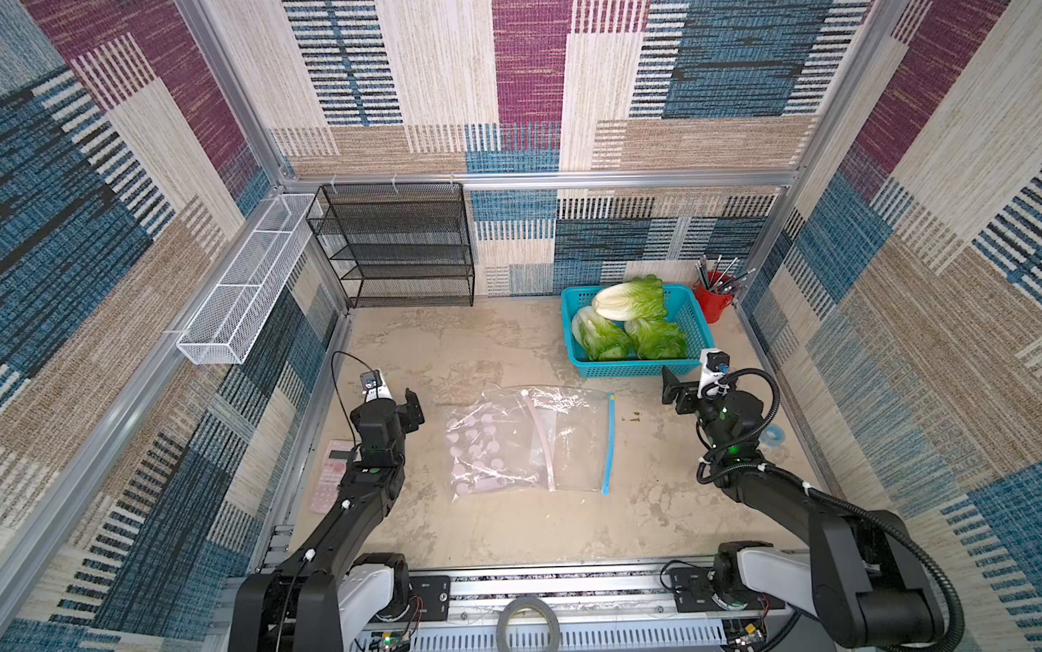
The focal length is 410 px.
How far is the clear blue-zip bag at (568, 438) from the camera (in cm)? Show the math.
True span ≈ 24.5 cm
Endpoints: (566, 490), (570, 387)
Apparent span = √((570 − 566)² + (490 − 387)²) = 103 px
Depth = focal length × true span ÷ apparent span = 410 × 24.5 ÷ 103 = 97.5 cm
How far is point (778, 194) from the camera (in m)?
1.01
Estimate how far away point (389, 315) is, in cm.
122.0
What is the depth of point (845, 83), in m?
0.80
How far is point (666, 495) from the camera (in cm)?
86.8
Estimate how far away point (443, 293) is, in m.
1.24
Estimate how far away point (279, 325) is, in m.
0.96
